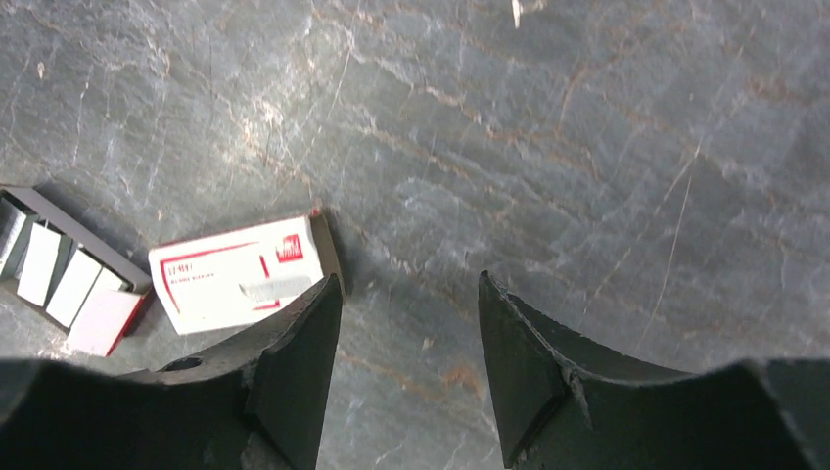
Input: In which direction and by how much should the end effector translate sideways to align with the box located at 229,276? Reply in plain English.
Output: The sideways correction needed to align the end effector with the box located at 229,276 is 6.7 centimeters left.
